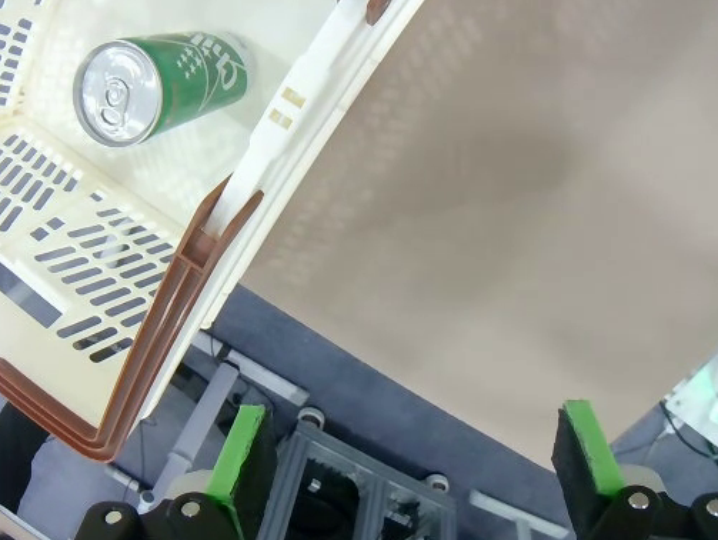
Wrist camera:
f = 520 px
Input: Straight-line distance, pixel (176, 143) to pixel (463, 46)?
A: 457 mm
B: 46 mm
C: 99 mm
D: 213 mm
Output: D
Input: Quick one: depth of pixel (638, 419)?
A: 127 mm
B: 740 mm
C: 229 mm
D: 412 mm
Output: D
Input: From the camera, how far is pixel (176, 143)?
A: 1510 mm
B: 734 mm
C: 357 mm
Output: C
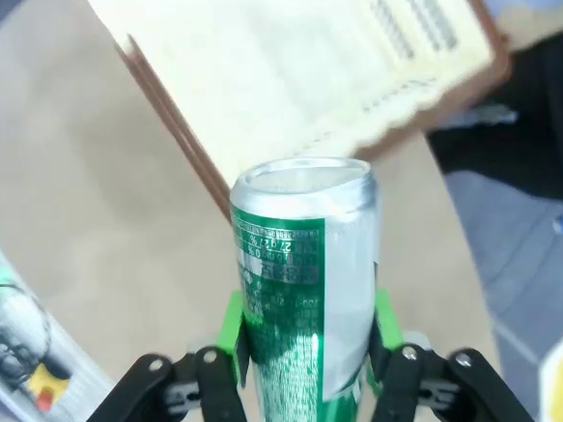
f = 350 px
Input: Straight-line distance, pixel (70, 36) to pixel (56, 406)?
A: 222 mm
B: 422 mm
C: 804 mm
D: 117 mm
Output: C
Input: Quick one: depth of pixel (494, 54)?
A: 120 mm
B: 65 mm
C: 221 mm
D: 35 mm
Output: C
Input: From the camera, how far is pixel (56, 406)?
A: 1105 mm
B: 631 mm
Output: B
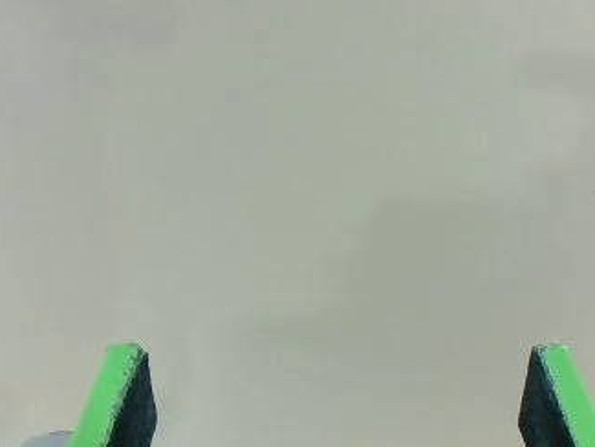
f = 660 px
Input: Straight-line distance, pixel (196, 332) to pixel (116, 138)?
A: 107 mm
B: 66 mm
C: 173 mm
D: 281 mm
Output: A
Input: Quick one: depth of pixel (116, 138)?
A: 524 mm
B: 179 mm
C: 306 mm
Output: C
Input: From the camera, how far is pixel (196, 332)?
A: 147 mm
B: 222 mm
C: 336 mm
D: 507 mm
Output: C
